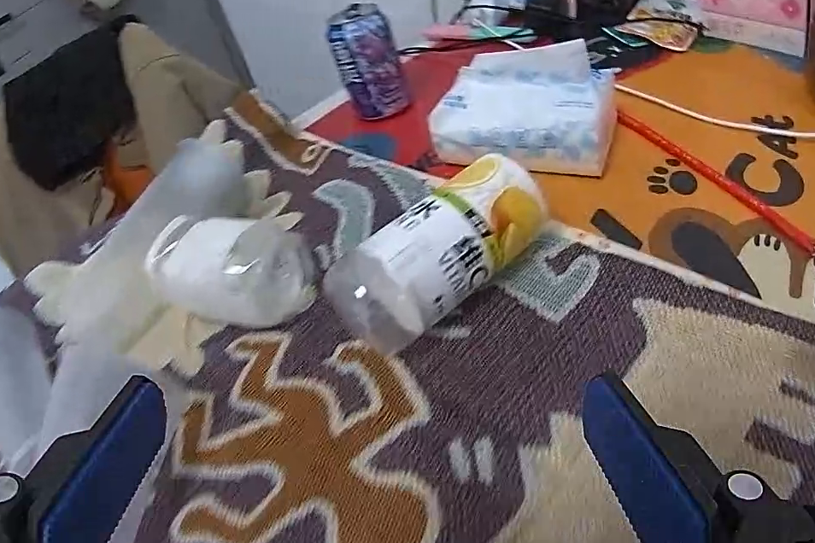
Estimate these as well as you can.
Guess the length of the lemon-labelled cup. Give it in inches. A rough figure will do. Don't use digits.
Five inches
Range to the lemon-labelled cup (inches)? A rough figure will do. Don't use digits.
Eleven inches
